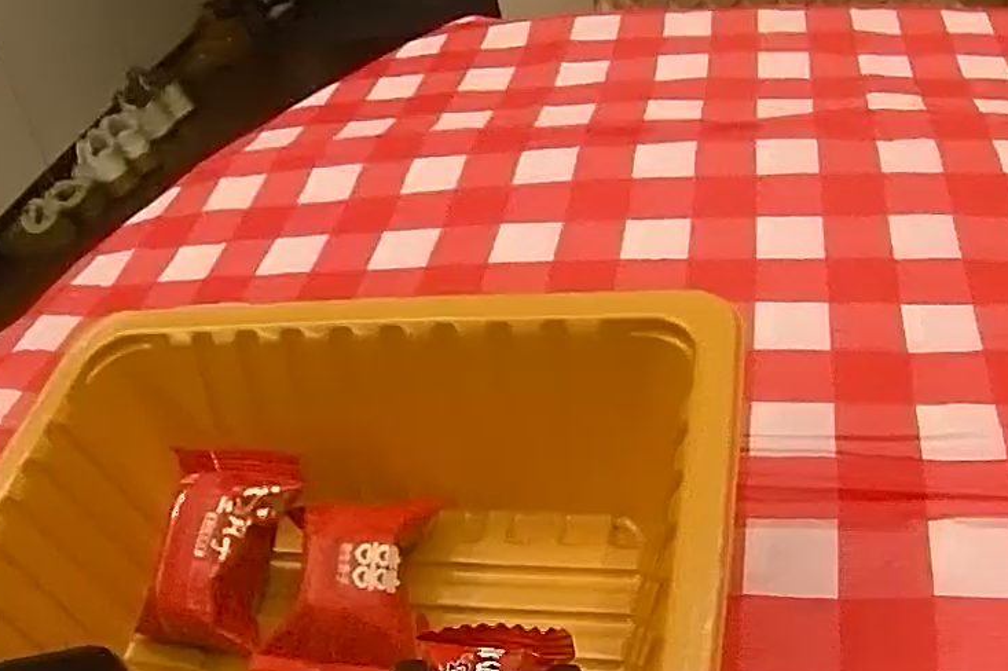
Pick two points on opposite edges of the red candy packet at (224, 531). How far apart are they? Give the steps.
Actual span ≈ 6.2 cm
Opposite edges: (199, 647), (243, 450)
Span in pixels = √((243 - 199)² + (647 - 450)²) = 202 px
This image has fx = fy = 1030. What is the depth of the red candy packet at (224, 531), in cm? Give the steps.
Depth = focal length · actual span / span in pixels = 1030 · 6.2 / 202 = 31.6 cm
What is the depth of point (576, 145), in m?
0.472
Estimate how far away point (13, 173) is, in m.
2.126
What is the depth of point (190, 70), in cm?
260.2
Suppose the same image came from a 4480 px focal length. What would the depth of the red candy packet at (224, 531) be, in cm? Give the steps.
Depth = focal length · actual span / span in pixels = 4480 · 6.2 / 202 = 137.5 cm
